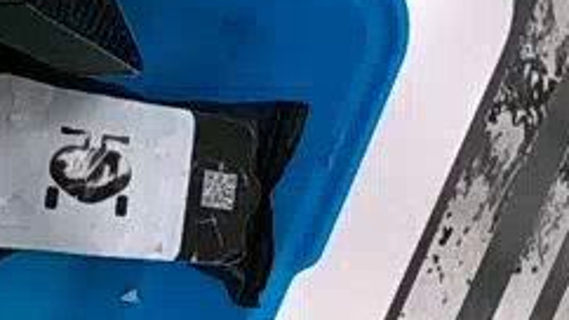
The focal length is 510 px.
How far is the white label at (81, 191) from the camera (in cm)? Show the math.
Real span ≈ 5.1 cm
Endpoints: (73, 252), (94, 96)
Span in the image = sqrt((94 - 73)^2 + (252 - 96)^2) = 157 px
Depth = focal length * real span / span in the image = 510 * 5.1 / 157 = 16.6 cm
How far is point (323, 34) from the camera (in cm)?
21.4
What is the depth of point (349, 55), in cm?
21.0
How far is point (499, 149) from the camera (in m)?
1.900
